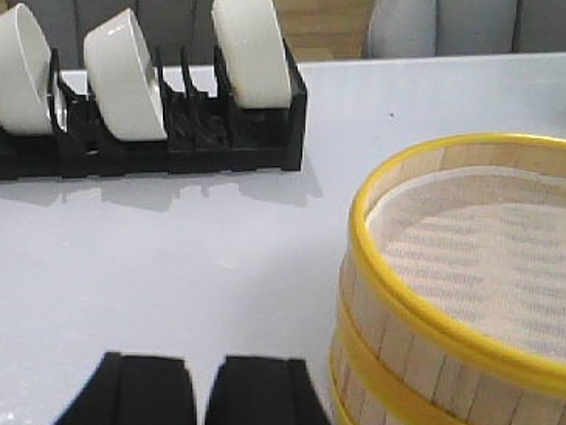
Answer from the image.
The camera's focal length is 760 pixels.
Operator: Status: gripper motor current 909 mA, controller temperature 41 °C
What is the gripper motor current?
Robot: 909 mA
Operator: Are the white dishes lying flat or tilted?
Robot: Tilted on their sides
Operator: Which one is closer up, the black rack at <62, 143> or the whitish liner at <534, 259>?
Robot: the whitish liner
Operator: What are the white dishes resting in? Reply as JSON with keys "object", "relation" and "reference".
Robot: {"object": "white dishes", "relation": "in", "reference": "black rack"}
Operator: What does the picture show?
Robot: A gripper's dark fingers reach over a pale tabletop that holds a round, yellow-rimmed wooden container and a black rack of white dishes.
